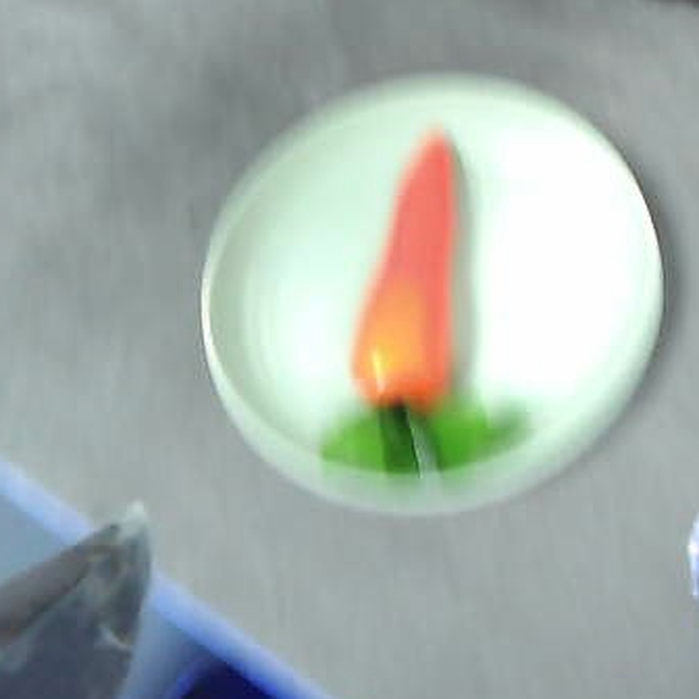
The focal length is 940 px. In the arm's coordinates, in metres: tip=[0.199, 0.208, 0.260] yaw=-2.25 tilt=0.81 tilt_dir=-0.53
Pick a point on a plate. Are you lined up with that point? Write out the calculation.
Plate: pixel (577, 279)
Where the gripper would land, going straight down: (512, 695)
Offset right in the picture ~ 0.033 m
Offset up in the picture ~ 0.171 m
Picture right, in the arm's axes = (cos(yaw), sin(yaw)) = (cos(-2.25), sin(-2.25)) = (-0.628, -0.778)
Picture up, in the arm's axes = (-sin(yaw), cos(yaw)) = (0.778, -0.628)
Move = offset right * picture right + offset up * picture up = 0.033 * (-0.628, -0.778) + 0.171 * (0.778, -0.628) = (0.112, -0.133) m
Goal = tip + move = (0.199, 0.208) + (0.112, -0.133) = (0.311, 0.075) m
Length of the move = sqrt(0.112**2 + (-0.133)**2) = 0.174 m
Lined up (within 0.02 m)? 0.174 >= 0.02, so no
